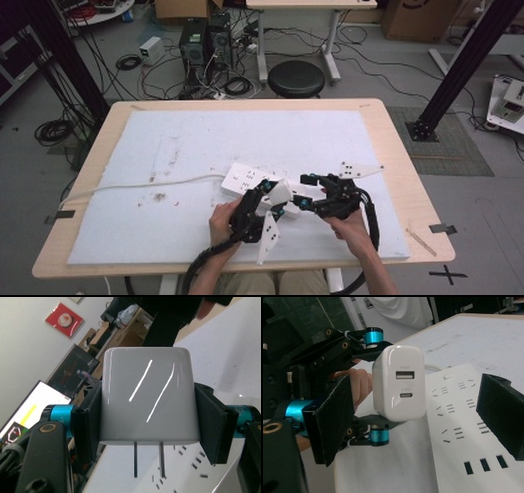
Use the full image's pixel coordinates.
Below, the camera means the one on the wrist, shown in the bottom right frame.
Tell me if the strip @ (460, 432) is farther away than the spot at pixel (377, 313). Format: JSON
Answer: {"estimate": false}
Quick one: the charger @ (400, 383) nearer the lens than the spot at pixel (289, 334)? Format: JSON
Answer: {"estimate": true}
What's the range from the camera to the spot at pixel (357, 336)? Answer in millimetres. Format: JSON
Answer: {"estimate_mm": 148}
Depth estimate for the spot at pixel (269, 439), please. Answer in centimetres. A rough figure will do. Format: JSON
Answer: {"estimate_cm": 6}
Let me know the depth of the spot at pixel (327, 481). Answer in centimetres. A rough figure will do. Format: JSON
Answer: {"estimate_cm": 23}
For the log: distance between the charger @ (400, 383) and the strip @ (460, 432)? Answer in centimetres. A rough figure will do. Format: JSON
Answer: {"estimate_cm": 11}
